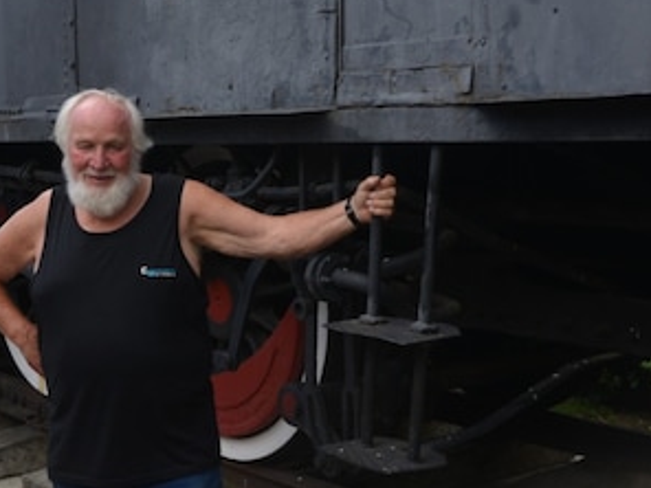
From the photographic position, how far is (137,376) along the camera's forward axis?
303cm

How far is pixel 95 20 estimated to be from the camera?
15.3 feet

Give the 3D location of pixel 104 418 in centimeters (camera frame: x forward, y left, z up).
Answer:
(305, 50, -39)

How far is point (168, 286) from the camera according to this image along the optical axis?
305cm

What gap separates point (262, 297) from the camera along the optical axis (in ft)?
15.4

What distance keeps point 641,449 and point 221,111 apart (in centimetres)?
187

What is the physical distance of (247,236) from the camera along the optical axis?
3145 millimetres

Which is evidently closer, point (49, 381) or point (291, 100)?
point (49, 381)

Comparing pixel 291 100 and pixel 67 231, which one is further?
pixel 291 100

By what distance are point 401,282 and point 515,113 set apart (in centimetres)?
92

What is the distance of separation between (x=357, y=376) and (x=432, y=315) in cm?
51

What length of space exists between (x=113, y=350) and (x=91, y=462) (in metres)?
0.28

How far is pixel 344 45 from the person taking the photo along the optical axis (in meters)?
3.62

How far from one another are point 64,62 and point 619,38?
2.52 metres

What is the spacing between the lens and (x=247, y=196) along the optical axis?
4104 millimetres

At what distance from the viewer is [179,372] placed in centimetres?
307

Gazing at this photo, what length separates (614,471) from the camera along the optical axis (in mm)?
4720

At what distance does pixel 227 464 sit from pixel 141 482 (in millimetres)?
1619

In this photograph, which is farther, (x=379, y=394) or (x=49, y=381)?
(x=379, y=394)

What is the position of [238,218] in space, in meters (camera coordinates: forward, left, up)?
(3.14, 0.20, 0.06)

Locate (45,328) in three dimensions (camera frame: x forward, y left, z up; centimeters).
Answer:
(312, 64, -19)
